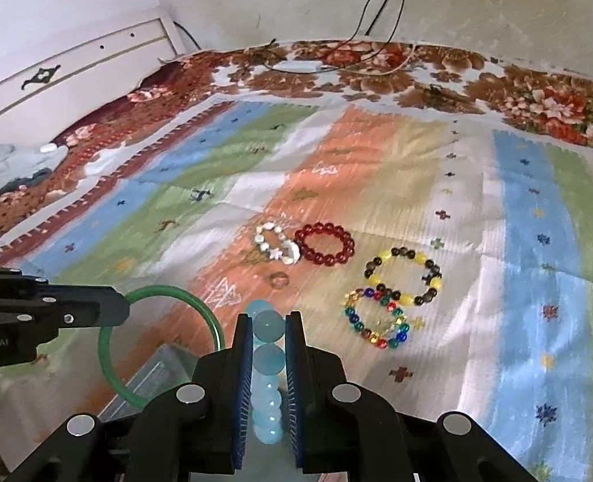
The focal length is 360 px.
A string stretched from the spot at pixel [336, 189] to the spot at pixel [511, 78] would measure 68.5 centimetres.
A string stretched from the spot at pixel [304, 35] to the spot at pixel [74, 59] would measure 76.5 centimetres.
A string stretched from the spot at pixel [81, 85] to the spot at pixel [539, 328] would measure 124.8 centimetres.
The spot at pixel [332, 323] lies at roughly 32.4 centimetres from the camera.
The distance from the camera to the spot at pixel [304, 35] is 105.3 centimetres.
